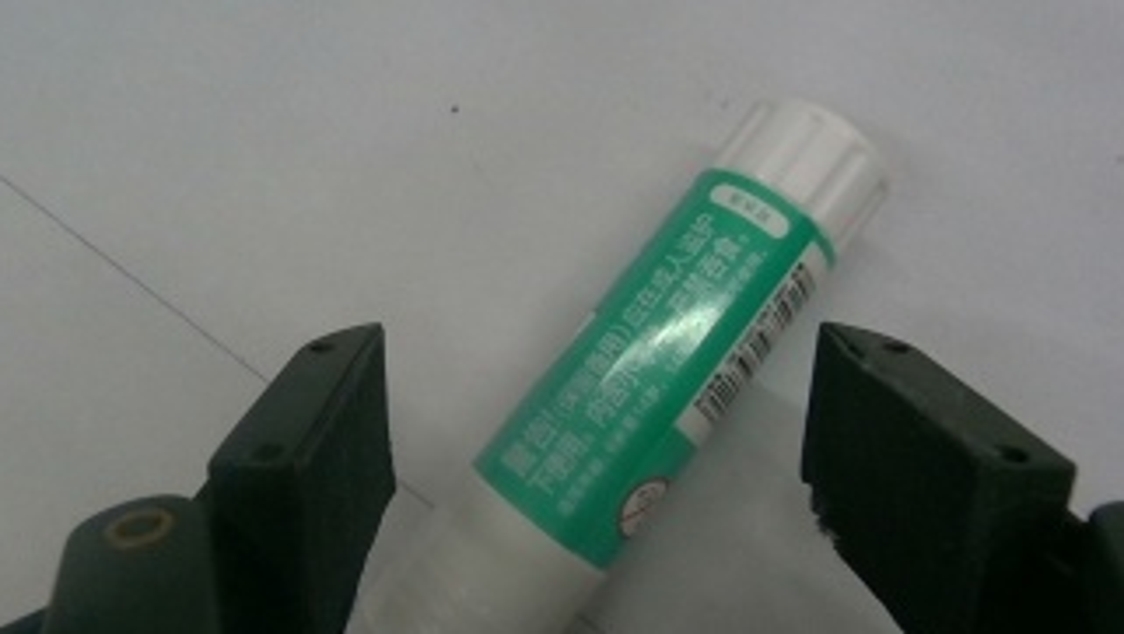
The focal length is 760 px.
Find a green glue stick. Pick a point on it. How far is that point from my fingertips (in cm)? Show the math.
Where the fingertips would meet: at (590, 393), depth ≈ 11.2 cm
Green glue stick: at (477, 600), depth ≈ 10.0 cm
Forward = object depth − fingertip depth = 10.0 − 11.2 = -1.2 cm
Right of the fingertips ≈ -1.6 cm
Down from the fingertips ≈ 2.6 cm
Straight-line distance = √(forward² + right² + down²) = √((-1.2)² + (-1.6)² + 2.6²) = 3.3 cm
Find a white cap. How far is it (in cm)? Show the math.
Location: (796, 148)
Opposite edges: (747, 119), (872, 209)
Apparent size = √((872 − 747)² + (209 − 119)²) = 154 px
True size ≈ 2.2 cm
Depth = focal length × true size ÷ apparent size = 760 × 2.2 ÷ 154 = 10.9 cm
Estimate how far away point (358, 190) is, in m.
0.140
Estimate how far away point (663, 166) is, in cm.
13.4
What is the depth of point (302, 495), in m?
0.068
